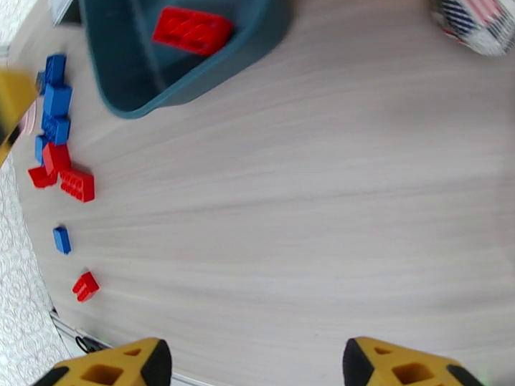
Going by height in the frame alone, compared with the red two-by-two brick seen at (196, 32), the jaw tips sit lower.
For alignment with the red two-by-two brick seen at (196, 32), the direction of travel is left.
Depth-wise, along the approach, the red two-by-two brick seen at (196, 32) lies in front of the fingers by 17.7 cm.
